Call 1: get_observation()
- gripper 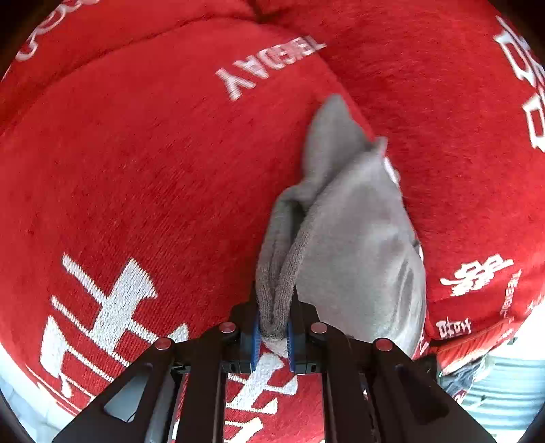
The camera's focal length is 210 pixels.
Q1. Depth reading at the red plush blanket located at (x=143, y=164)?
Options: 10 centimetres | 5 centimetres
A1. 10 centimetres

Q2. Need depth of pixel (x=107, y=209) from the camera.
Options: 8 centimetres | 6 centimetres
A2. 8 centimetres

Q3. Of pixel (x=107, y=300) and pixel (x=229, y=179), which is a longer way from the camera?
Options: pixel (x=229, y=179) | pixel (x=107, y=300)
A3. pixel (x=229, y=179)

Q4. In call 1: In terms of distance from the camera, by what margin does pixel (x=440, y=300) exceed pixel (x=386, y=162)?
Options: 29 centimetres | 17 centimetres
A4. 17 centimetres

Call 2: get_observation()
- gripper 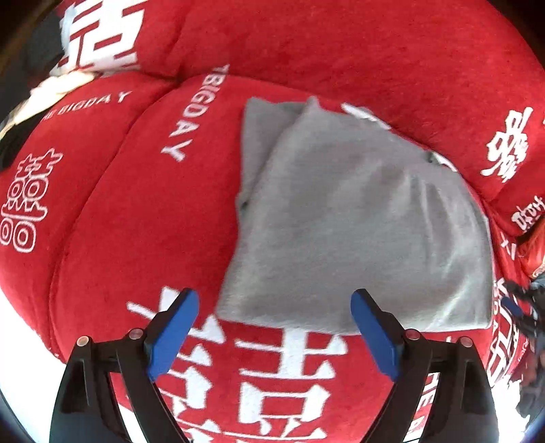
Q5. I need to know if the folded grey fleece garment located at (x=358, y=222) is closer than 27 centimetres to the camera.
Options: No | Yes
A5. Yes

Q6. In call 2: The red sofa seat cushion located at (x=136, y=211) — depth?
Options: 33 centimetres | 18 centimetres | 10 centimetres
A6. 18 centimetres

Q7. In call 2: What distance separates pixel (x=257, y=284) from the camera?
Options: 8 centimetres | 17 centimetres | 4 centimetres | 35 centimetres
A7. 17 centimetres

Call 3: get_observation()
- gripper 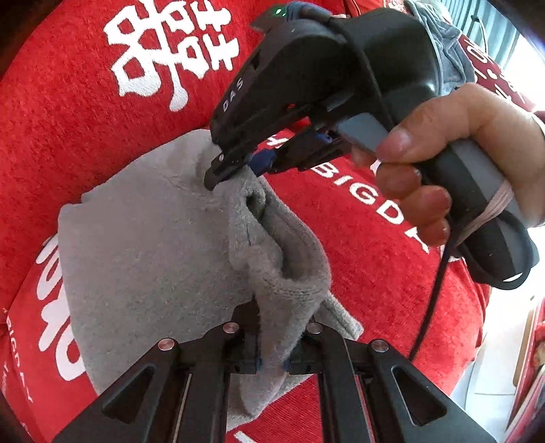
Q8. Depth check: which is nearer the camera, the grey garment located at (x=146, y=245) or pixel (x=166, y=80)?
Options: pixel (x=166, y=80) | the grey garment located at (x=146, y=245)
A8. the grey garment located at (x=146, y=245)

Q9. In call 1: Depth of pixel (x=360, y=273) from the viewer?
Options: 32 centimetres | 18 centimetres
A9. 18 centimetres

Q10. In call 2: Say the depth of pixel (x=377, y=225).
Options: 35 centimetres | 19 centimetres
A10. 19 centimetres

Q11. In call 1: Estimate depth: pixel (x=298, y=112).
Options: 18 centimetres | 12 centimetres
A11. 18 centimetres

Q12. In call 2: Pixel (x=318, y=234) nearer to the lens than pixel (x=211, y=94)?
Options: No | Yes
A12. Yes

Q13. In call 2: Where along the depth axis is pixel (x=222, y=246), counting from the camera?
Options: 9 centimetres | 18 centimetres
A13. 18 centimetres

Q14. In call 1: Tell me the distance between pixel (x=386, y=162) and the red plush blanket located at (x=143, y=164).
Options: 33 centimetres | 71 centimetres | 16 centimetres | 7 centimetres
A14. 33 centimetres

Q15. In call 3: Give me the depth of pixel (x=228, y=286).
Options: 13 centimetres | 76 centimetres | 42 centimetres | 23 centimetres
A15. 13 centimetres

